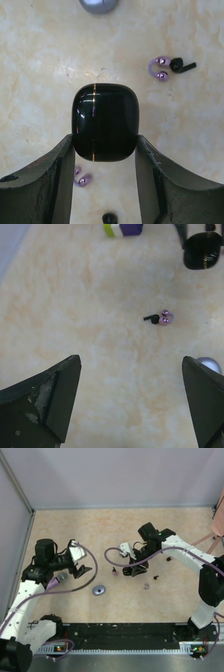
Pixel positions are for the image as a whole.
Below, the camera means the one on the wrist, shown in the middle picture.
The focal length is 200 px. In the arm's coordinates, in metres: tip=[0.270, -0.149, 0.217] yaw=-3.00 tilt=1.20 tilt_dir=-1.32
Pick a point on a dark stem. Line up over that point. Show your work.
Dark stem: pixel (154, 319)
Spot straight below the gripper: (161, 385)
Error right in the picture: about -0.007 m
Error up in the picture: about 0.116 m
Picture right, in the arm's axes = (cos(yaw), sin(yaw)) = (cos(-3.00), sin(-3.00)) = (-0.990, -0.141)
Picture up, in the arm's axes = (-sin(yaw), cos(yaw)) = (0.141, -0.990)
Move = error right * picture right + error up * picture up = -0.007 * (-0.990, -0.141) + 0.116 * (0.141, -0.990) = (0.023, -0.114) m
Target = tip + move = (0.270, -0.149) + (0.023, -0.114) = (0.293, -0.263) m
Length of the move = sqrt(0.023^2 + (-0.114)^2) = 0.116 m
Lined up before moving (within 0.02 m)? 0.116 >= 0.02, so no
